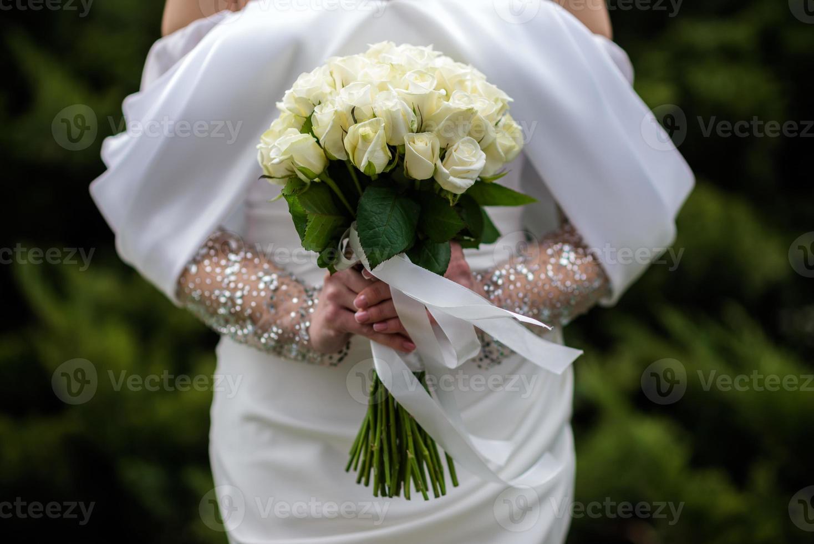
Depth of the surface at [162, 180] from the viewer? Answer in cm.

About 131 centimeters.

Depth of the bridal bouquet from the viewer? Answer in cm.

About 109 centimeters.

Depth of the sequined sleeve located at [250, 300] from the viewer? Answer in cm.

About 128 centimeters.

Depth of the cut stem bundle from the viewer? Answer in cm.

About 122 centimeters.

